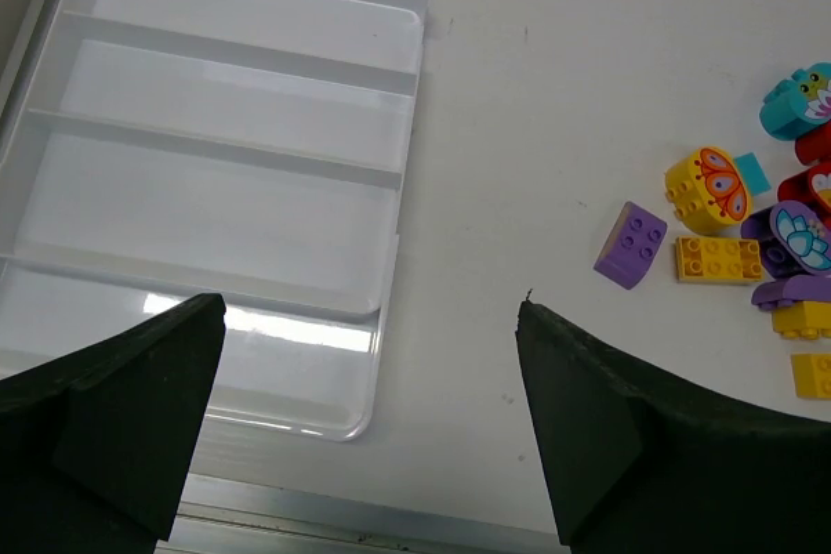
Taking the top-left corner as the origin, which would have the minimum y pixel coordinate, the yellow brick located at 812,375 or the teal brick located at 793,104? the teal brick
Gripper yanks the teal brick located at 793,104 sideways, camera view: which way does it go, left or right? left
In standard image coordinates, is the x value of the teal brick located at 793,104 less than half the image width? no
